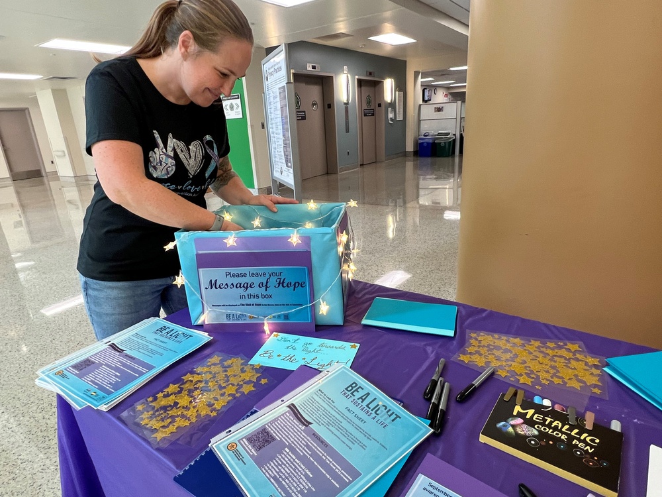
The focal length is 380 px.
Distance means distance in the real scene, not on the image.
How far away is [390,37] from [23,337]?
21.4 feet

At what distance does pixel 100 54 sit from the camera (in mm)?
5801

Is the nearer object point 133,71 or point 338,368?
point 338,368

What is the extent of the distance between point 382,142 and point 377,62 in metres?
1.79

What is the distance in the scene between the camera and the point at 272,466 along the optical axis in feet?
1.65

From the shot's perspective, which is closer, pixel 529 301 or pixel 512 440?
pixel 512 440

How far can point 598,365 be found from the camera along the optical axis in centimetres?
70

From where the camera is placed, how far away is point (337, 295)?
0.84 meters

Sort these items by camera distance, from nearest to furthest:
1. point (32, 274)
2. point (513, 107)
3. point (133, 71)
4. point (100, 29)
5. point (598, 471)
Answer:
point (598, 471), point (133, 71), point (513, 107), point (32, 274), point (100, 29)

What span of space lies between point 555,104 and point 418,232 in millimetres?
2449

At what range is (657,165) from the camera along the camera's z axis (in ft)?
3.59

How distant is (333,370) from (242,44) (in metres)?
0.73

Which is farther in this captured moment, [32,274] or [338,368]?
[32,274]

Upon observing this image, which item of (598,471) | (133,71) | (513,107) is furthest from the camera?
(513,107)

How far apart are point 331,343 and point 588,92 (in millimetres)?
1083

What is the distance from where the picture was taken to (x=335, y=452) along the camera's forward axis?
52cm

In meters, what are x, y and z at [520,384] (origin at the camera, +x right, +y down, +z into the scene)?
(0.33, 0.24, 0.66)

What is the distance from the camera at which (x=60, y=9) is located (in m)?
3.60

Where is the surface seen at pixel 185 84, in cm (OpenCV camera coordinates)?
(-34, -39, 89)

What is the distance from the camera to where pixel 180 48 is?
833 millimetres

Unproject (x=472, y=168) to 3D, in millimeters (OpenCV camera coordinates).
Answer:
(568, -321, 1517)

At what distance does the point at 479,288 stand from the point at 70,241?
13.5 feet

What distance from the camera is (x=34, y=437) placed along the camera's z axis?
1.43 m
